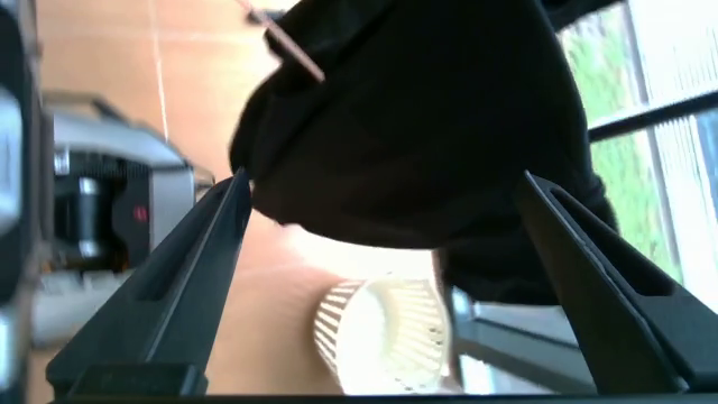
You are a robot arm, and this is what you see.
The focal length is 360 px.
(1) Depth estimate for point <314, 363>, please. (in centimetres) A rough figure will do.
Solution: approx. 127 centimetres
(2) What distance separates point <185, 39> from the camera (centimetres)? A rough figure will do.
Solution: approx. 121 centimetres
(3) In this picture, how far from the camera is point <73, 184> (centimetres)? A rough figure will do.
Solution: approx. 88 centimetres
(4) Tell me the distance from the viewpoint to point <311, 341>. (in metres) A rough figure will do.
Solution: approx. 1.27 metres
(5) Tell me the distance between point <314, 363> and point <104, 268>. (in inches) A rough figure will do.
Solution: approx. 29 inches
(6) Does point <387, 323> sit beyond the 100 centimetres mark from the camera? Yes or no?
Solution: yes
